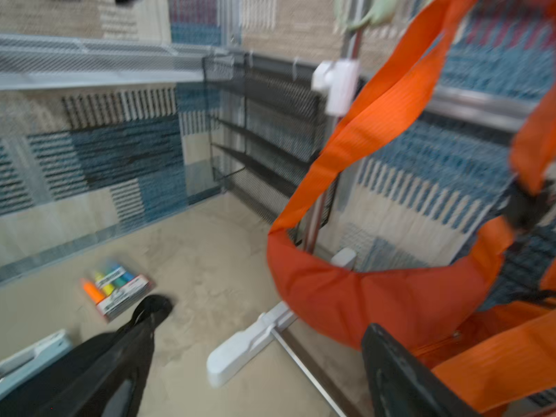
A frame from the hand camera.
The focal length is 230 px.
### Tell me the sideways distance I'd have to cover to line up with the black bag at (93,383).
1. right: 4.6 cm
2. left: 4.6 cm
2

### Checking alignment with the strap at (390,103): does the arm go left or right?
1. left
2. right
2

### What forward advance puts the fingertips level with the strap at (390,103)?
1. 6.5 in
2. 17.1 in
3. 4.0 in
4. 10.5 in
1

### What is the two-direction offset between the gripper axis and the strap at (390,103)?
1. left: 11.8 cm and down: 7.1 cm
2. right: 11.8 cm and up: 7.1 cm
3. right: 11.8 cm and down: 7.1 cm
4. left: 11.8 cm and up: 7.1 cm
2

